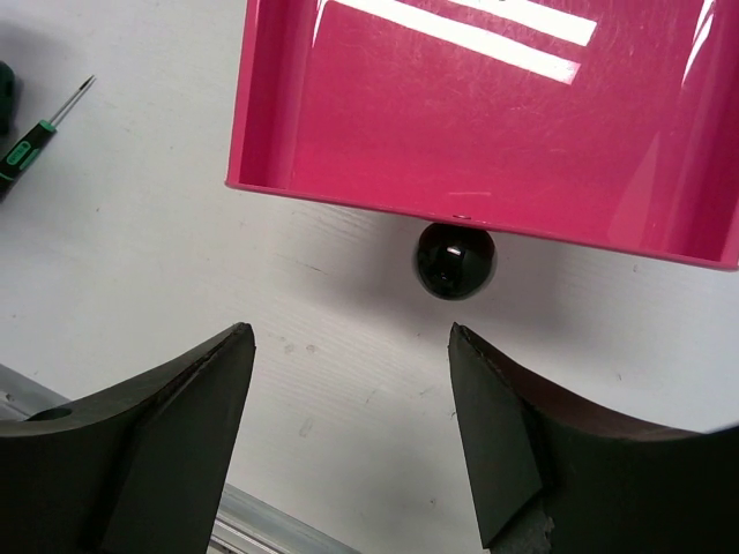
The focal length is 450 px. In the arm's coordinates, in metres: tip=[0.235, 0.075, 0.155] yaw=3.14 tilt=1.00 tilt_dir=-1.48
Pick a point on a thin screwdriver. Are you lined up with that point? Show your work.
Thin screwdriver: pixel (29, 139)
Spot straight below the gripper: (392, 333)
Error right in the image: about -0.271 m
Error up in the image: about 0.142 m
Image right, in the arm's axes = (cos(yaw), sin(yaw)) = (cos(3.14), sin(3.14)) = (-1.000, 0.002)
Image up, in the arm's axes = (-sin(yaw), cos(yaw)) = (-0.002, -1.000)
Move = error right * image right + error up * image up = -0.271 * (-1.000, 0.002) + 0.142 * (-0.002, -1.000) = (0.271, -0.143) m
New position = tip + move = (0.235, 0.075) + (0.271, -0.143) = (0.506, -0.068) m
Length of the move = sqrt(0.271^2 + (-0.143)^2) = 0.306 m
Lined up (within 0.02 m)? 0.306 >= 0.02, so no
